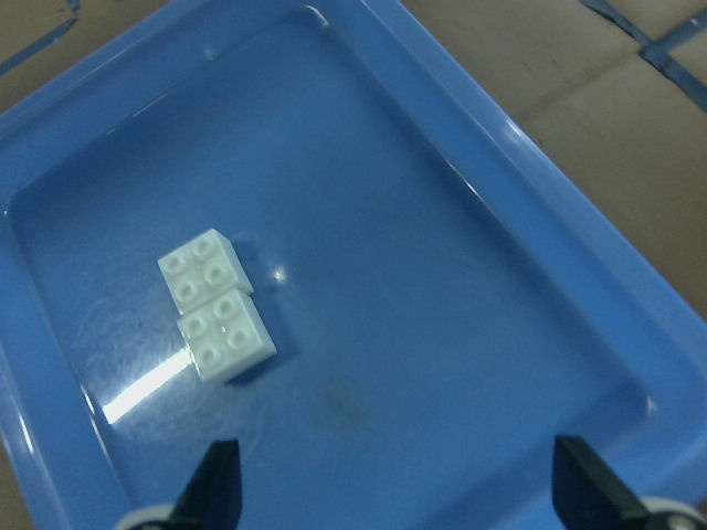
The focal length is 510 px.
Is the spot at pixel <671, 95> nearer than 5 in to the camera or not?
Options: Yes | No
No
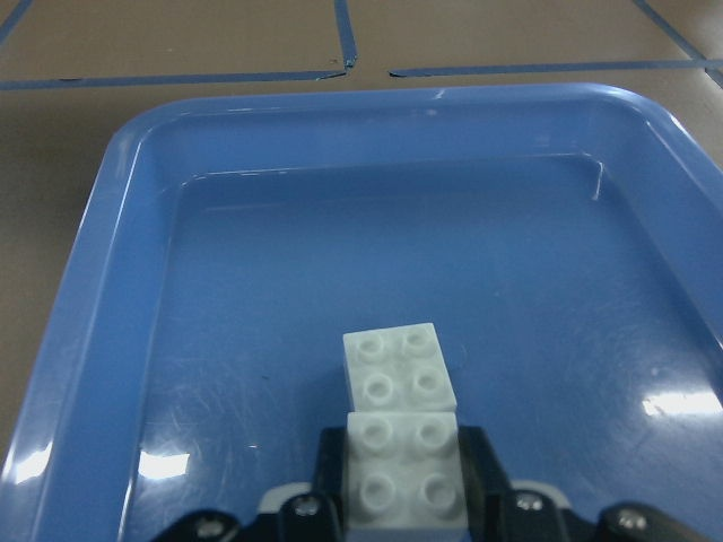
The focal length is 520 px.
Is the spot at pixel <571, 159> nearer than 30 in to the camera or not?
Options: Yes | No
Yes
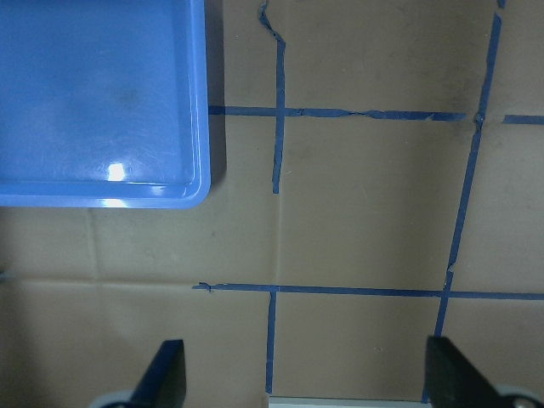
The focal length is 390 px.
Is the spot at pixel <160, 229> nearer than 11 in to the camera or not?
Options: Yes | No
No
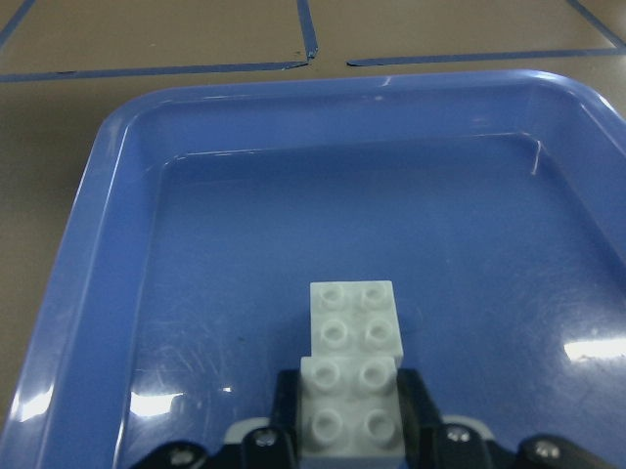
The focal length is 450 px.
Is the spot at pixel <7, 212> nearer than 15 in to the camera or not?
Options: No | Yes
Yes
